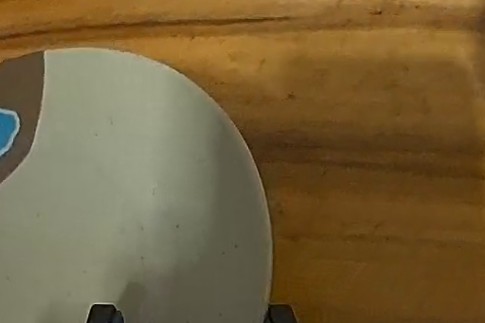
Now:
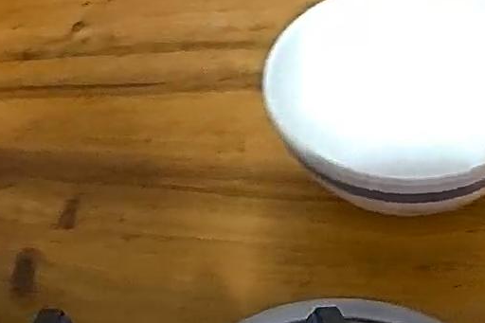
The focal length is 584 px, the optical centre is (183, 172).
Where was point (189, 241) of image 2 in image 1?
[381, 240]
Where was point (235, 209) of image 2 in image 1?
[433, 194]
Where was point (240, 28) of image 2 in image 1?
out of view
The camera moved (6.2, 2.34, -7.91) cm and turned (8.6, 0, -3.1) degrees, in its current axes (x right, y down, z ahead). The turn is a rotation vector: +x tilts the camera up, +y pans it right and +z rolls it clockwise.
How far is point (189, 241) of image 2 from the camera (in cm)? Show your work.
Same point in image 1: (381, 240)
Lens distortion: too large to triangulate
Depth by eye ≈ 26.3 cm
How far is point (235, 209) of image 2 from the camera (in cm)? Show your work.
Same point in image 1: (433, 194)
Lens distortion: too large to triangulate
Depth by eye ≈ 26.5 cm
